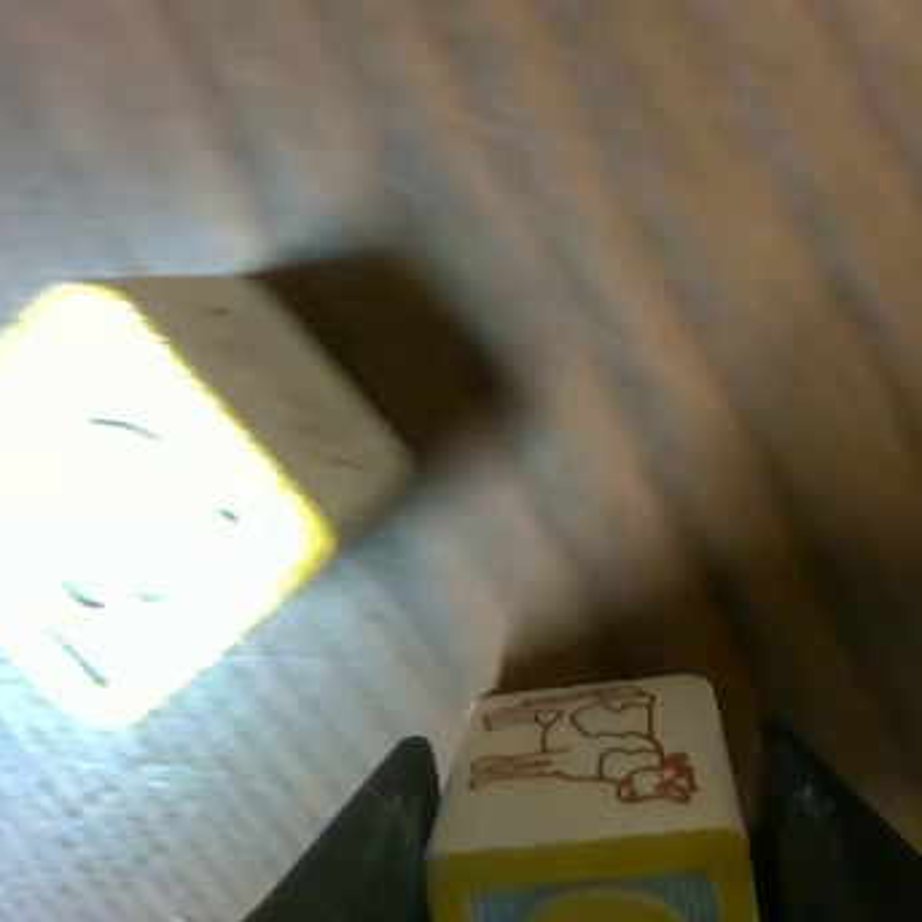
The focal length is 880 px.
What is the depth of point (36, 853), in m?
0.12
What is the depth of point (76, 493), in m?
0.07
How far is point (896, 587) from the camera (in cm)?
10.3
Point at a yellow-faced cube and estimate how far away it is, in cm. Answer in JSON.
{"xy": [587, 845], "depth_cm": 7.2}
